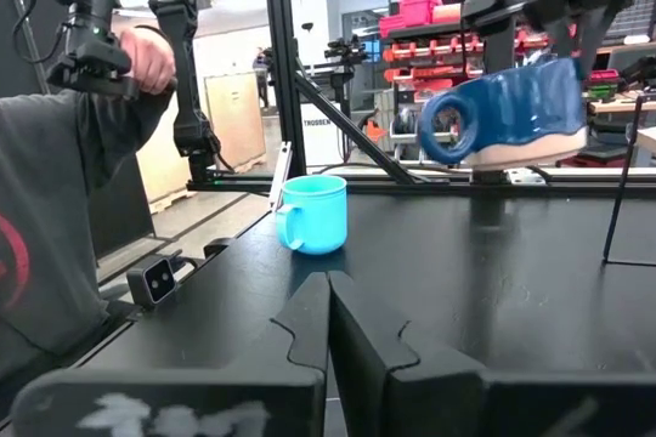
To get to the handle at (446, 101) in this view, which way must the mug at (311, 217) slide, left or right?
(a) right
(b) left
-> (a) right
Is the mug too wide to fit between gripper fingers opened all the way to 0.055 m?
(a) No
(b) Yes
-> (b) Yes
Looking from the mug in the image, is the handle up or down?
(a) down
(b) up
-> (b) up
